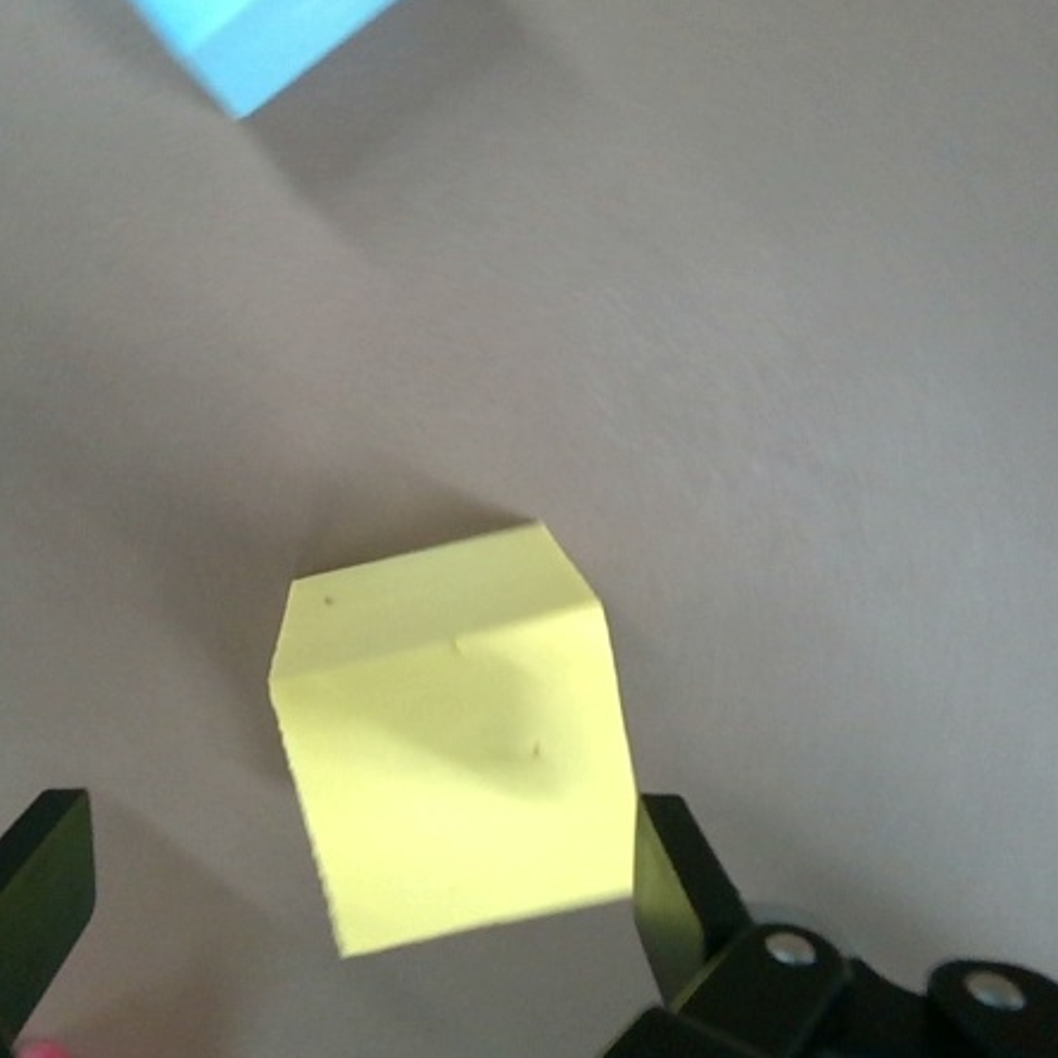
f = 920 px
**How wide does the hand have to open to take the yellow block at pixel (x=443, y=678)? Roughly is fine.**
Roughly 6 cm.

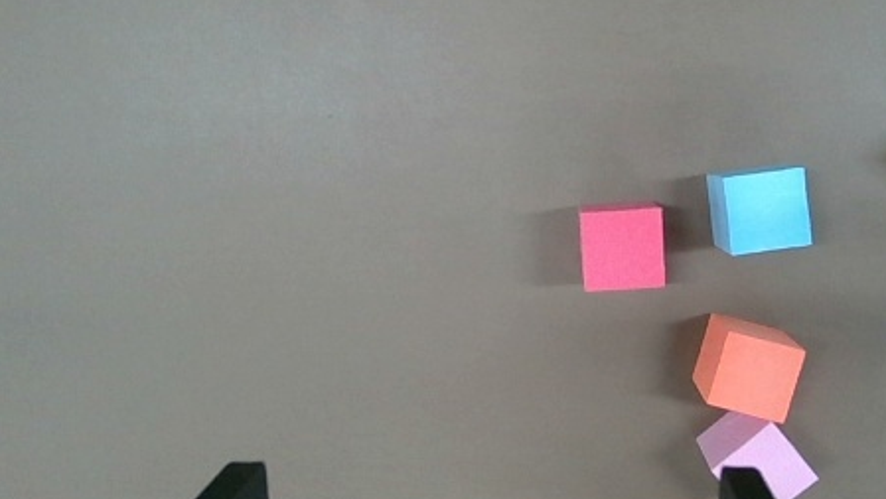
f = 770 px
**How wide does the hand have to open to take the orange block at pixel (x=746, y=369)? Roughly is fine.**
Roughly 8 cm.

